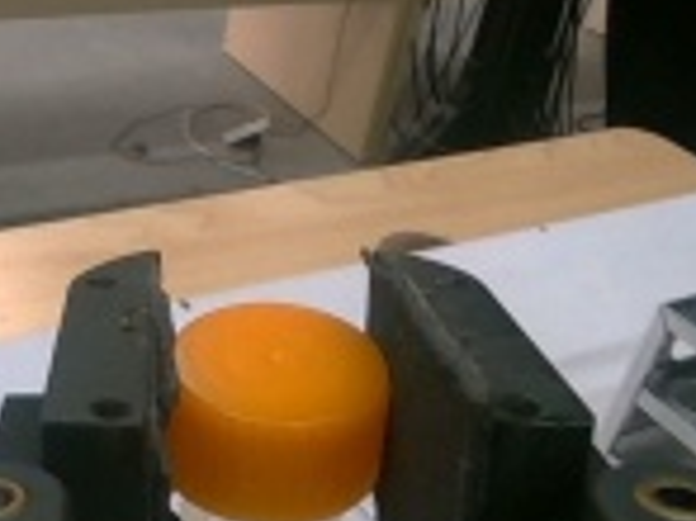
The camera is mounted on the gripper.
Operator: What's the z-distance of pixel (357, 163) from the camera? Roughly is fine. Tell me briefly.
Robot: 200 cm or so.
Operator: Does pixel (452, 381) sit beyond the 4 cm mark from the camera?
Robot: Yes
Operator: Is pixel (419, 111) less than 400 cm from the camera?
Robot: Yes
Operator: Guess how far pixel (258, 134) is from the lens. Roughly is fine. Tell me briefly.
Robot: Pixel (258, 134) sits about 206 cm away.
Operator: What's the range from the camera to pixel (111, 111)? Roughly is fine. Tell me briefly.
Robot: Pixel (111, 111) sits about 203 cm away.
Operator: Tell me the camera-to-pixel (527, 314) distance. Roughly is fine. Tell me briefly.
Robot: I'd estimate 46 cm.
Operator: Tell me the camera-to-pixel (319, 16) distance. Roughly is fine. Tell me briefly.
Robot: The depth is 199 cm.
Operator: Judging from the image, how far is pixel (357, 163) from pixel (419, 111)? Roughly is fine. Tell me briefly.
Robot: Looks like 15 cm.
